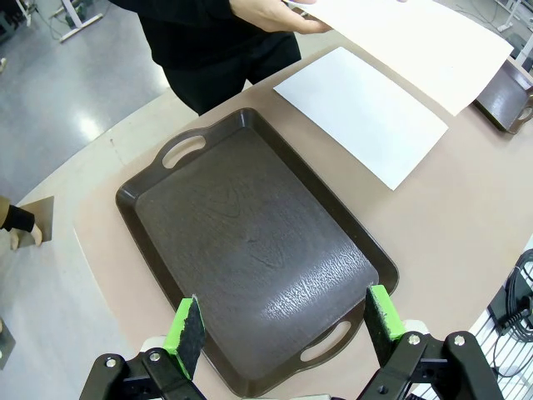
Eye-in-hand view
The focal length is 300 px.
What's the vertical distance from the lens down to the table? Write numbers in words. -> forty-five centimetres
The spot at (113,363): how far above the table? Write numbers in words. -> thirty-six centimetres
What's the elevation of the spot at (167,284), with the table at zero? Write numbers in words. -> two centimetres
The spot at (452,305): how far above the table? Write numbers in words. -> zero centimetres
